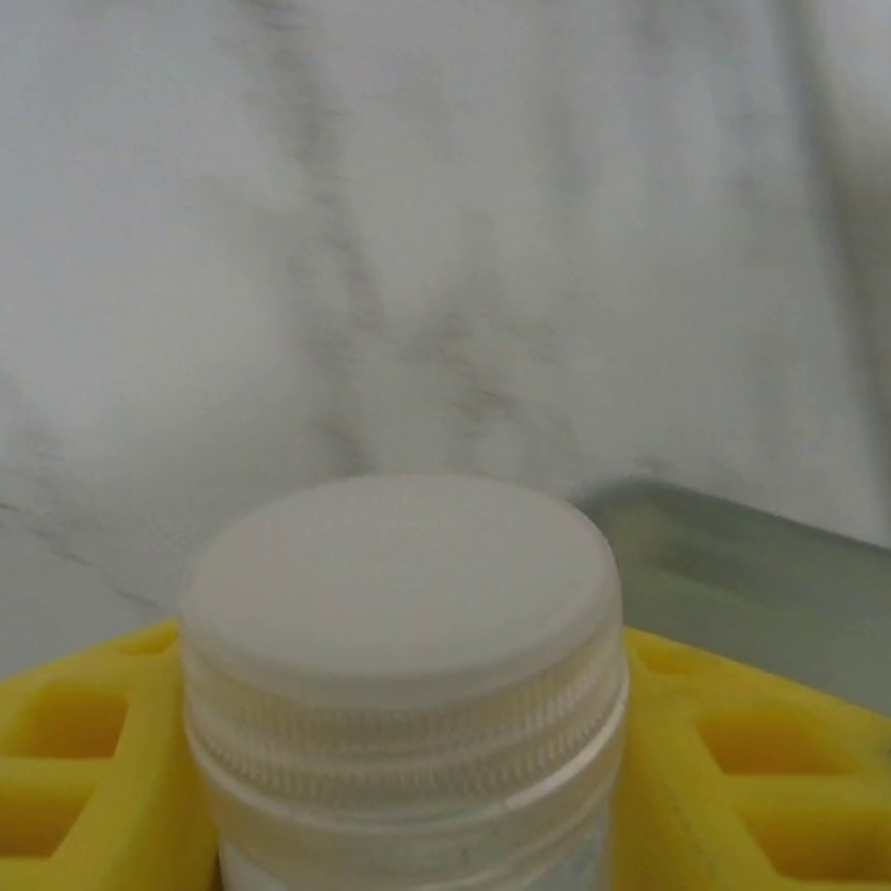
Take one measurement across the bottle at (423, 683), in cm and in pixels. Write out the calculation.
True size ≈ 4.0 cm
Edges: (185, 683), (627, 683)
Size in the image = 627 - 185 = 442 px
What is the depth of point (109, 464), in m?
0.20
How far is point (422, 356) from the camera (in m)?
0.26
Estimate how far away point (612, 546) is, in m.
0.29
